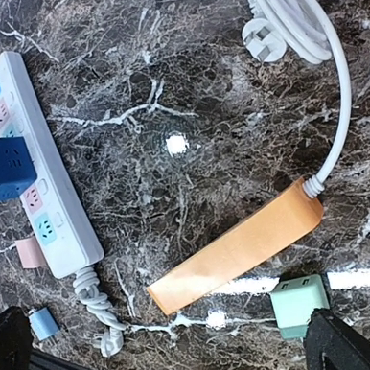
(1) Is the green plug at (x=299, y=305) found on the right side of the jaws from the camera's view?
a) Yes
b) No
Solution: a
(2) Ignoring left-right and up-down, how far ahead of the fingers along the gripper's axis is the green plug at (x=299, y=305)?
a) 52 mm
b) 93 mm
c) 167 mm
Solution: b
